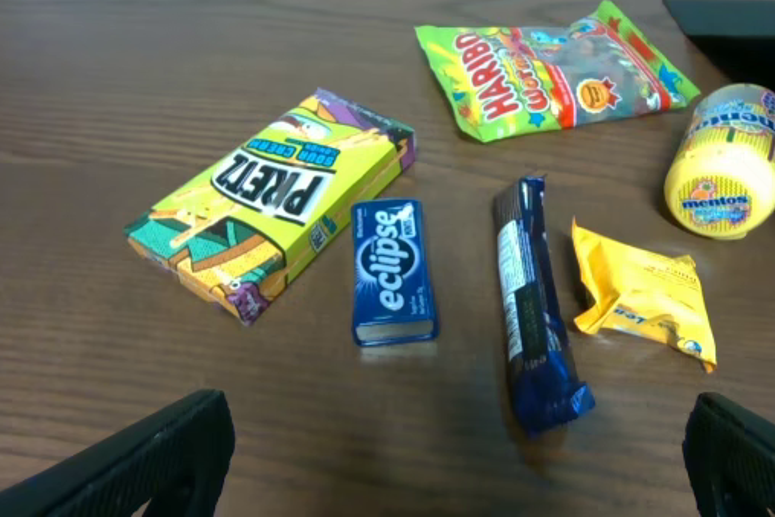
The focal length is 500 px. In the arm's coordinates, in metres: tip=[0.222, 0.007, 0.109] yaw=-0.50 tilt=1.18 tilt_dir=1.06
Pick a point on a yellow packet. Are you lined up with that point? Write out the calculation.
Yellow packet: pixel (643, 285)
Going straight down, the gripper lands: below the picture
Error right in the picture ≈ 0.089 m
Error up in the picture ≈ 0.096 m
Picture right, in the arm's axes = (cos(yaw), sin(yaw)) = (cos(-0.50), sin(-0.50)) = (0.878, -0.479)
Picture up, in the arm's axes = (-sin(yaw), cos(yaw)) = (0.479, 0.878)
Move = error right × picture right + error up × picture up = 0.089 × (0.878, -0.479) + 0.096 × (0.479, 0.878) = (0.124, 0.042) m
Goal = tip + move = (0.222, 0.007) + (0.124, 0.042) = (0.346, 0.049) m
Length of the move = √(0.124² + 0.042²) = 0.131 m
Lined up (within 0.02 m)? 0.131 ≥ 0.02, so no
